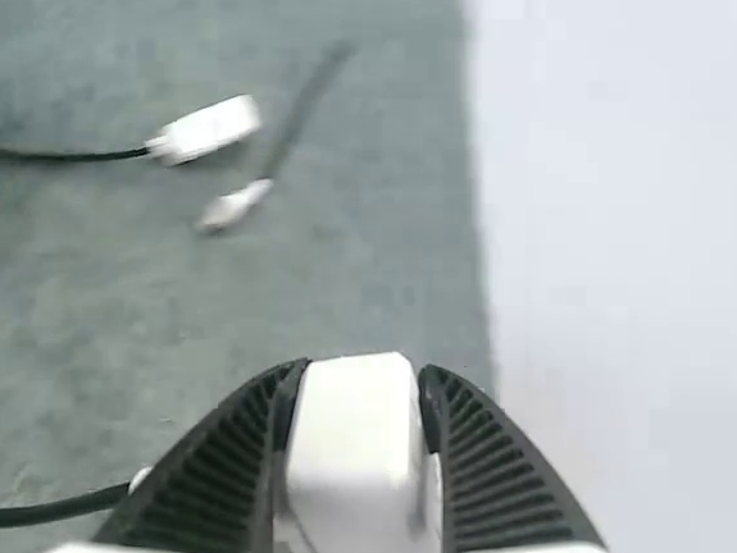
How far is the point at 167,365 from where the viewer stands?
33.8 cm

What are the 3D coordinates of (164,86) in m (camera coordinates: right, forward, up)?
(-0.117, 0.341, 0.109)

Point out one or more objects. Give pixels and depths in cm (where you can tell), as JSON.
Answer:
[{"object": "longer white connector", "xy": [208, 128], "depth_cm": 32.9}, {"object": "small white plug", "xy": [235, 208], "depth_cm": 36.7}, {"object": "white connector block", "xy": [351, 455]}]

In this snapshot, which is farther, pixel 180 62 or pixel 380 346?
pixel 380 346

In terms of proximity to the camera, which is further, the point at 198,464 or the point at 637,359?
the point at 637,359

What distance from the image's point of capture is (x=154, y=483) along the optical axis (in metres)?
0.09

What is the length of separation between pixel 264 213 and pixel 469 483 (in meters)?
0.31

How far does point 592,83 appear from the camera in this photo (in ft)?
1.40

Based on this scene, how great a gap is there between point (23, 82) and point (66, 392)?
6.19 inches

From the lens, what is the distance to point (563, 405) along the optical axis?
47.1 cm

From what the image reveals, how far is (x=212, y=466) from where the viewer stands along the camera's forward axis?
9.3 centimetres

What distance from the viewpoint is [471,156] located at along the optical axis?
513mm

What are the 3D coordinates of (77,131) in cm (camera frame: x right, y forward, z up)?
(-15.2, 31.3, 7.6)

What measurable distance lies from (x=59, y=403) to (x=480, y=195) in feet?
1.18

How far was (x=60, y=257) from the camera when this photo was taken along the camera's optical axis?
0.31m

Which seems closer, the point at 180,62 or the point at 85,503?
the point at 85,503

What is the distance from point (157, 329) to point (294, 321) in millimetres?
91

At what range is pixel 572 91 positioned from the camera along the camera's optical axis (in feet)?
1.44
